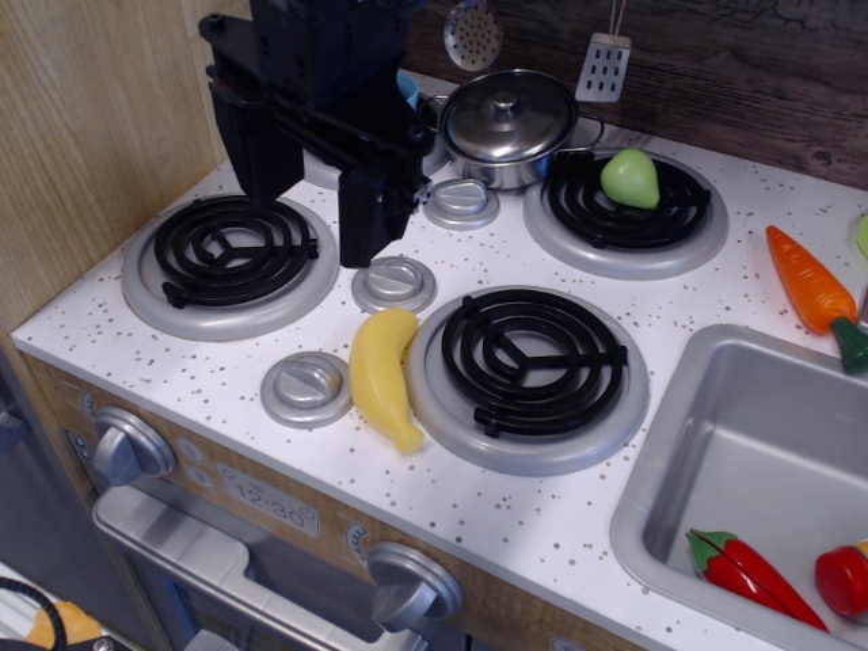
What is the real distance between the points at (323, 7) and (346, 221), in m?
0.073
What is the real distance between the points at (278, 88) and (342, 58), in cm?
2.5
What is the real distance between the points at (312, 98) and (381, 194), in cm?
3.8
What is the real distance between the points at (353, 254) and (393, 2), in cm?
8.7
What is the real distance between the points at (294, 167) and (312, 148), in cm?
5.0
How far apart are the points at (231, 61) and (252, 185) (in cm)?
4.8
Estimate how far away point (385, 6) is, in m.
0.264
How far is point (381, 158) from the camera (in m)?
0.269
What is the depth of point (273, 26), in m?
0.254
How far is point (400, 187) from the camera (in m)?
0.271
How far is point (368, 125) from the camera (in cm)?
26.2
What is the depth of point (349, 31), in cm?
25.7
